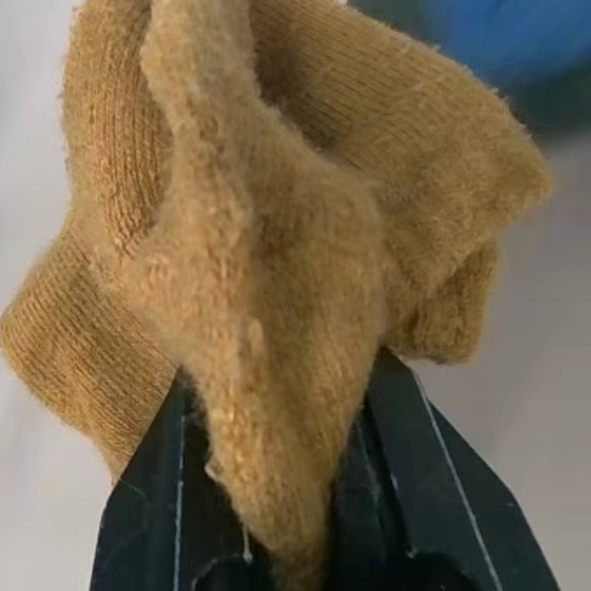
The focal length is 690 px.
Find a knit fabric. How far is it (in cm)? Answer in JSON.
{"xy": [297, 185], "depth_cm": 6.6}
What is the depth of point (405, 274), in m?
0.083
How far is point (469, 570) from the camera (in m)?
0.056
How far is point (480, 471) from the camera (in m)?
0.063
